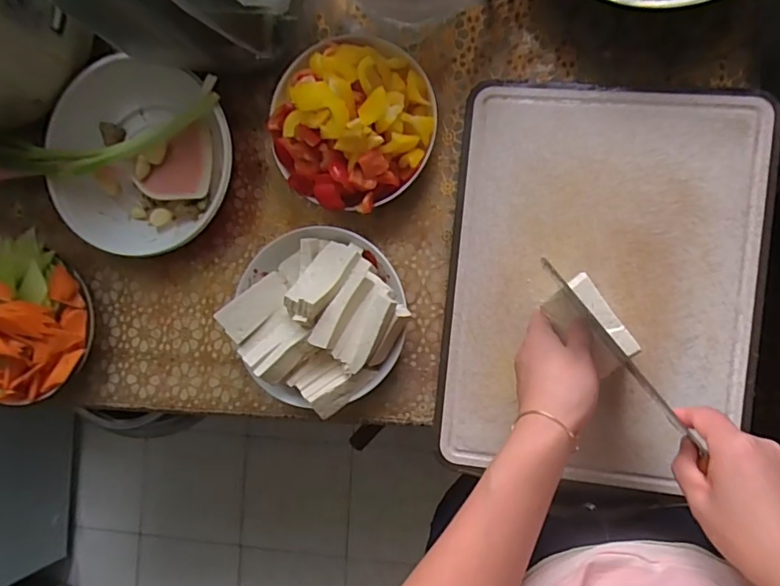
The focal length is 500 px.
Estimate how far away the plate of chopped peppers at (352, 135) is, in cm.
49.7
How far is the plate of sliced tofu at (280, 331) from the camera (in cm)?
51.4
